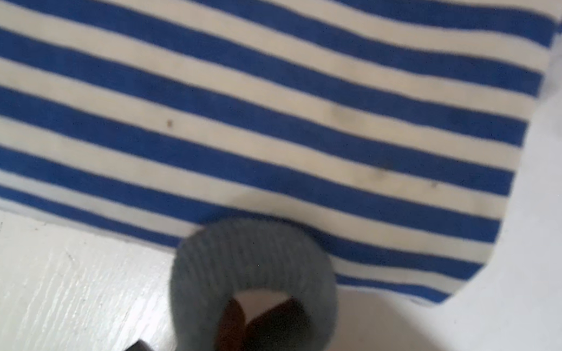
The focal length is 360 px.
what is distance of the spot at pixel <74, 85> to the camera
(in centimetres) About 7 centimetres.
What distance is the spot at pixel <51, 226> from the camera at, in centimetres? About 16 centimetres.
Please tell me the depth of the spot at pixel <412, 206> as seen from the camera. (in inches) About 3 inches.
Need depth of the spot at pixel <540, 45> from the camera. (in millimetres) About 79 millimetres.
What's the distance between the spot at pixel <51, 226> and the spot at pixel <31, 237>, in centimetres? About 1 centimetre.
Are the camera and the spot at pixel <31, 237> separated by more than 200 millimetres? No.
